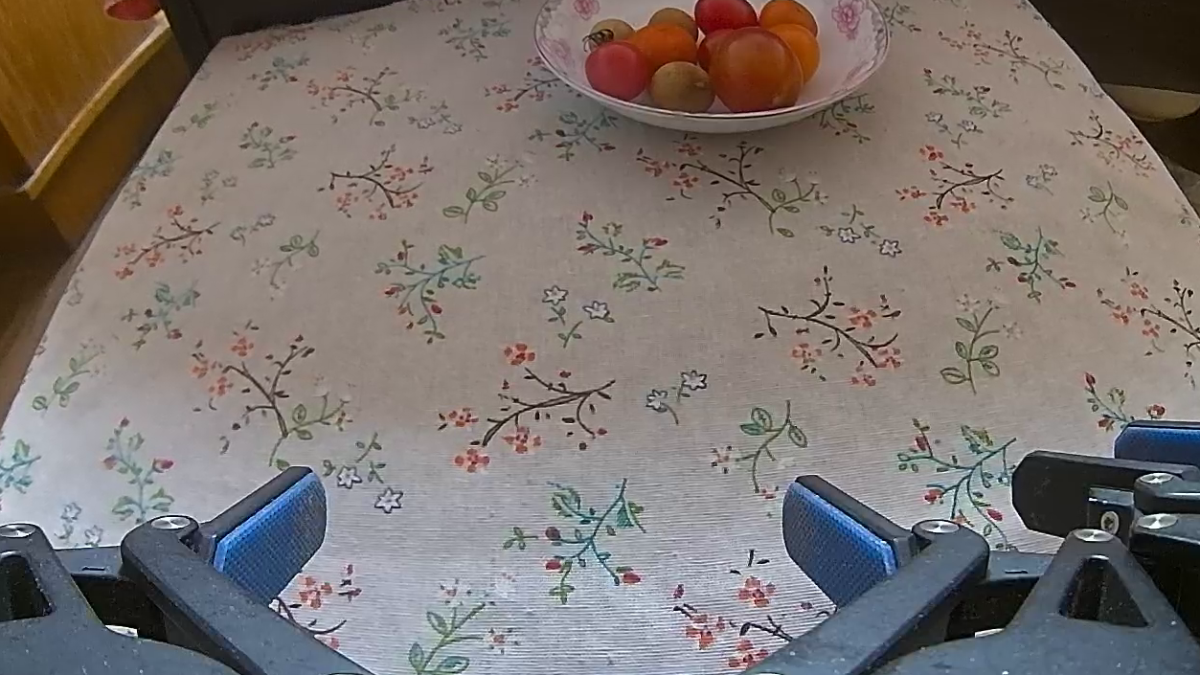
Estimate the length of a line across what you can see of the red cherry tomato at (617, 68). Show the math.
Actual span ≈ 3.0 cm
Endpoints: (587, 58), (650, 79)
Span in the image = √((650 - 587)² + (79 - 58)²) = 66 px
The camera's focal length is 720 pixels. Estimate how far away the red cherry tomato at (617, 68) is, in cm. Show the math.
Depth = focal length × actual span / span in the image = 720 × 3.0 / 66 = 32.7 cm
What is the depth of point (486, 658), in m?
0.19
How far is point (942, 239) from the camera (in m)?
0.27
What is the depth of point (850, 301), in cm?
25.8
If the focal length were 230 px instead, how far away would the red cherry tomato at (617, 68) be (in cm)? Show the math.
Depth = focal length × actual span / span in the image = 230 × 3.0 / 66 = 10.5 cm
